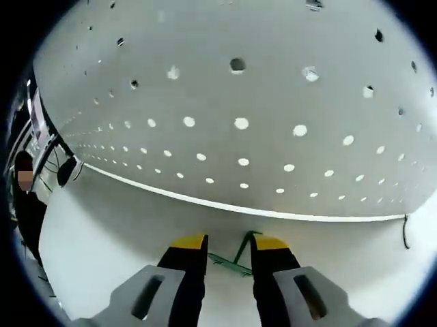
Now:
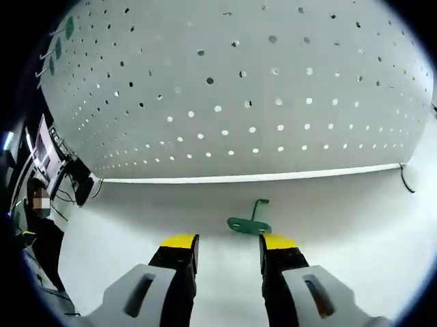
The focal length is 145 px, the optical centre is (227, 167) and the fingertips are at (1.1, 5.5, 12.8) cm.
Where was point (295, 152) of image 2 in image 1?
[297, 195]
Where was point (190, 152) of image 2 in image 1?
[182, 171]
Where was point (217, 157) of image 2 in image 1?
[211, 182]
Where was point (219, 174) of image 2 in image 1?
[208, 198]
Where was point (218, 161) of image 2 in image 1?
[211, 185]
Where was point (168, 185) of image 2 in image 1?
[149, 193]
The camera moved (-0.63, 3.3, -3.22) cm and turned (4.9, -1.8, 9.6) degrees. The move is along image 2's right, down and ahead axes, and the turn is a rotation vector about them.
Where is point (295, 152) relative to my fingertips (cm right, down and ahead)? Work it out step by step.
Same point in image 1: (297, 195)
Lens distortion: small
With the camera's turn undone = (297, 195) rotated by (-4.9, 1.8, -9.6) degrees = (309, 196)
Disparity in y = 196 - 152 = 44 px
Pixels from centre = 196 - 167 = 29 px
Depth = (focal length × move down - pixels from centre × move ahead) / disparity = (145 × 3.3 - 29 × (-3.22)) / 44 = (478.5 - (-93.38)) / 44 = 571.88 / 44 = 13.0 cm
Right of the camera ≈ 6.7 cm
Down from the camera ≈ -1.4 cm
Offset = (right, down, depth) - fingertips = (6.7, -1.4, 13.0) - (1.1, 5.5, 12.8) = (5.6, -6.9, 0.2) cm
Would closing now pinch that exact spot? no
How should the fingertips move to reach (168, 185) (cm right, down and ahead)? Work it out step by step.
Same point in image 1: (149, 193)
Lens distortion: too large to triangulate
Depth ≈ 21.1 cm
Right of the camera ≈ -9.1 cm
Down from the camera ≈ 2.8 cm
Offset = (right, down, depth) - fingertips = (-9.1, 2.8, 21.1) - (1.1, 5.5, 12.8) = (-10.2, -2.7, 8.3) cm
Would closing now pinch that exact spot? no
